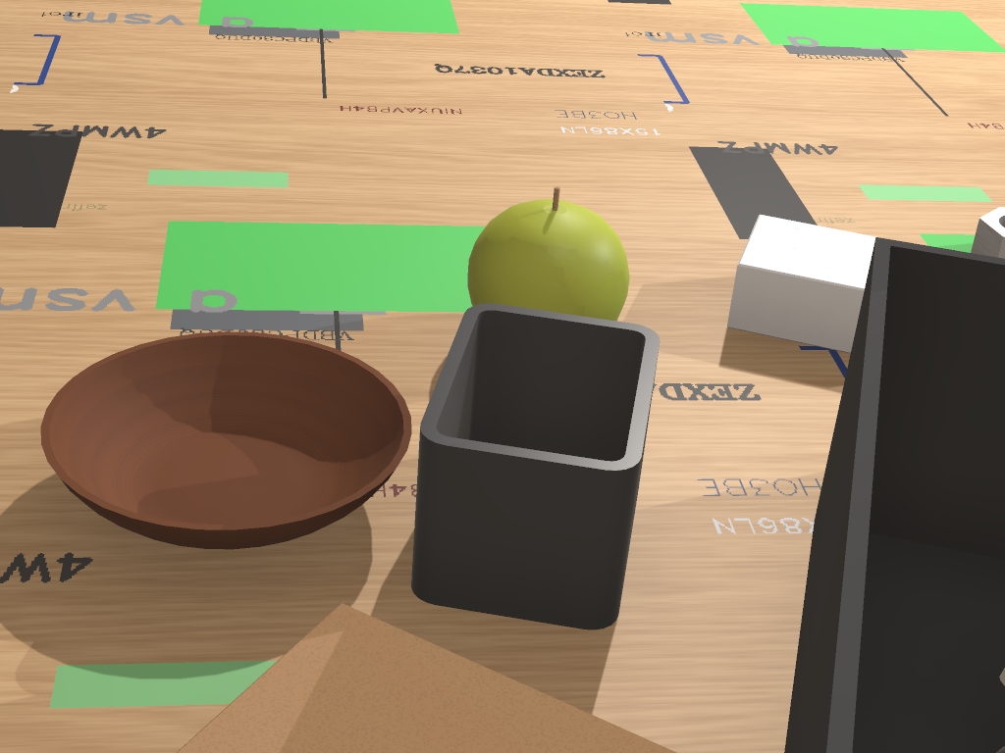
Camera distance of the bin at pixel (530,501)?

approximately 510 mm

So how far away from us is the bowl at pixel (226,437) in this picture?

approximately 610 mm

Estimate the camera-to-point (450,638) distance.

approximately 524 mm

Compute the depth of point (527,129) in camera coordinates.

approximately 917 mm

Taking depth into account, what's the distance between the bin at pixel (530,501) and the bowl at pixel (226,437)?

approximately 154 mm

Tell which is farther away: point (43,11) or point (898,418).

point (43,11)

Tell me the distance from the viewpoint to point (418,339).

approximately 695 mm

